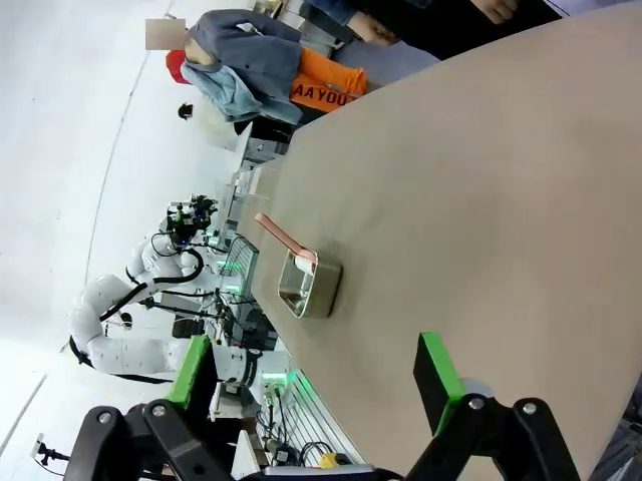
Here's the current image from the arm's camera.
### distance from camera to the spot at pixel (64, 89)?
The camera is separated from the spot at pixel (64, 89) by 3.33 metres.

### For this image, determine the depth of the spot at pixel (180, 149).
The spot at pixel (180, 149) lies at roughly 4.09 metres from the camera.

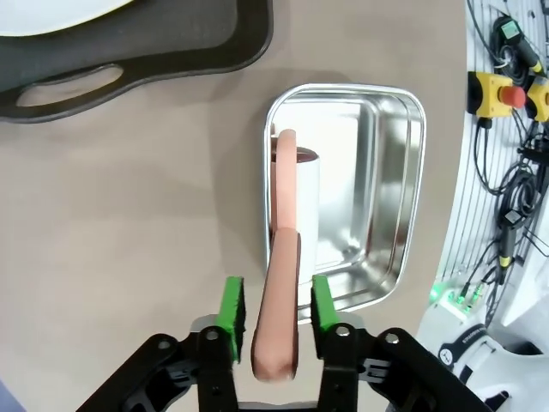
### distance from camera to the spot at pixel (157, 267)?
The camera is separated from the spot at pixel (157, 267) by 0.25 metres.

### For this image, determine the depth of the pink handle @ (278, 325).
The pink handle @ (278, 325) lies at roughly 0.12 metres from the camera.

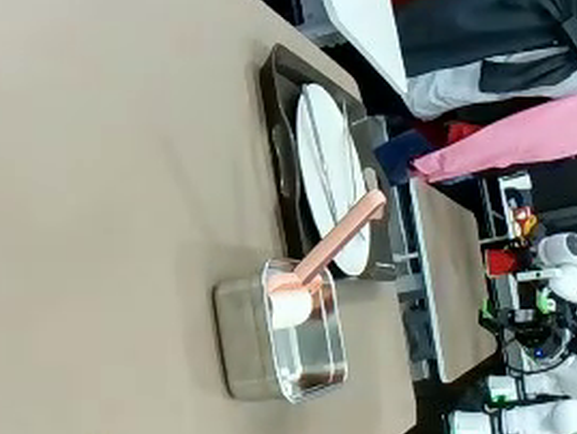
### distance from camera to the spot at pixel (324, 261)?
The camera is separated from the spot at pixel (324, 261) by 0.69 metres.

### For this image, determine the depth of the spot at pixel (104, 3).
The spot at pixel (104, 3) lies at roughly 0.60 metres from the camera.

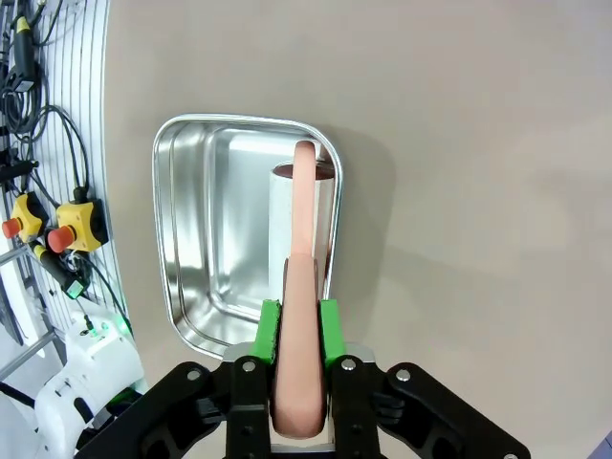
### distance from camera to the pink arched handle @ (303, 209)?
The camera is separated from the pink arched handle @ (303, 209) by 0.16 metres.

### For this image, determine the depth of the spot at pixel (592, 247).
The spot at pixel (592, 247) lies at roughly 0.19 metres from the camera.

